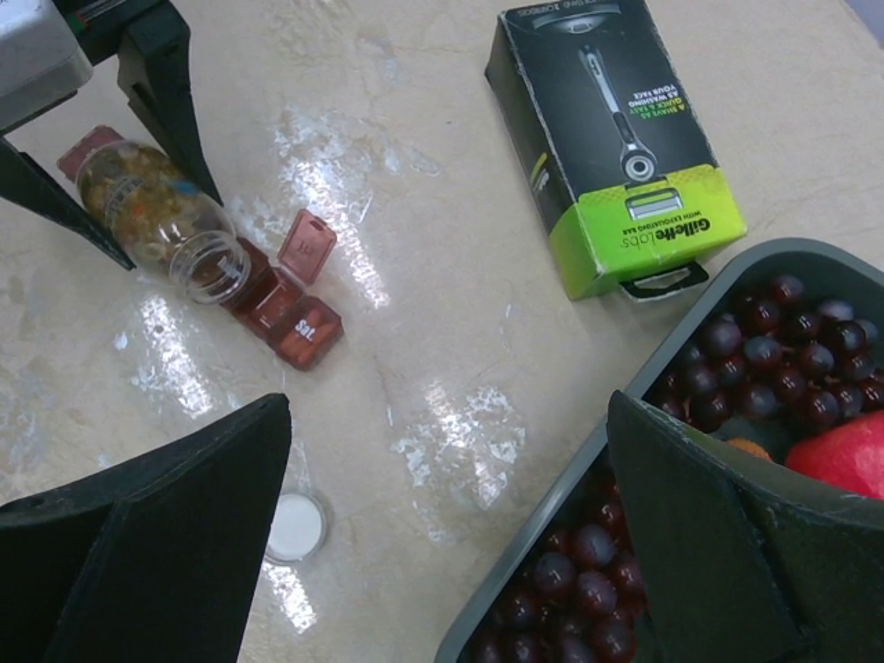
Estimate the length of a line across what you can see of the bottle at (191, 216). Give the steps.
Physical size ~ 18.5 cm
Opposite edges: (79, 143), (332, 309)
Size in the image = sqrt((332 - 79)**2 + (309 - 143)**2) = 303 px
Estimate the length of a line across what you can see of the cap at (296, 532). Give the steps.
Physical size ~ 3.7 cm
Opposite edges: (290, 561), (305, 495)
Size in the image = sqrt((305 - 290)**2 + (561 - 495)**2) = 68 px
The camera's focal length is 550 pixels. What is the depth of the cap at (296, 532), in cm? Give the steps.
Distance = focal length * physical size / size in the image = 550 * 3.7 / 68 = 29.9 cm
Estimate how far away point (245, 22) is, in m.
0.383
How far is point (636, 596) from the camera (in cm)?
25.9
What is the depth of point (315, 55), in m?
0.381
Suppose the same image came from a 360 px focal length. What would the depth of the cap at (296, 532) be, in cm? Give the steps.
Distance = focal length * physical size / size in the image = 360 * 3.7 / 68 = 19.6 cm
